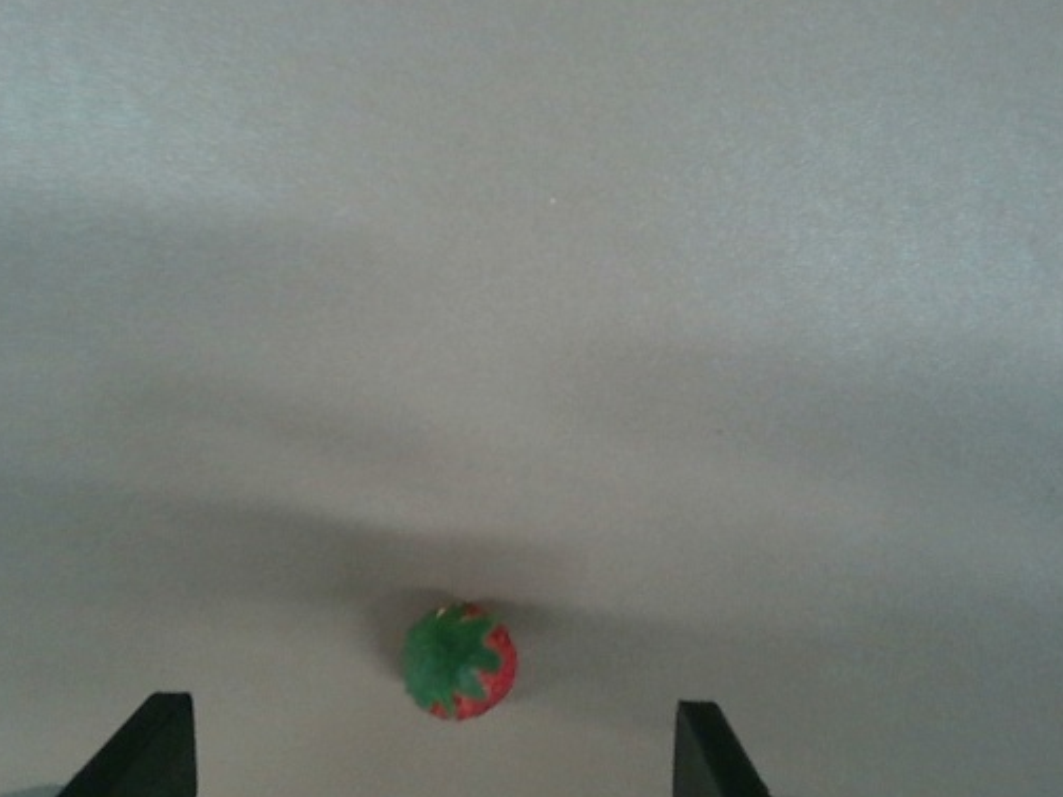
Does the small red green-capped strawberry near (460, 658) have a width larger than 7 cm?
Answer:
No
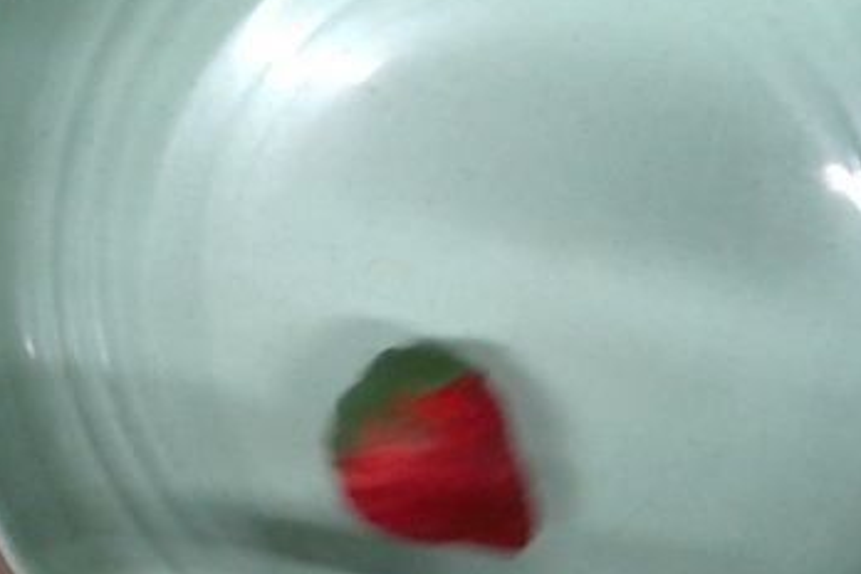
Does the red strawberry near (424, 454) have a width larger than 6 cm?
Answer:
No
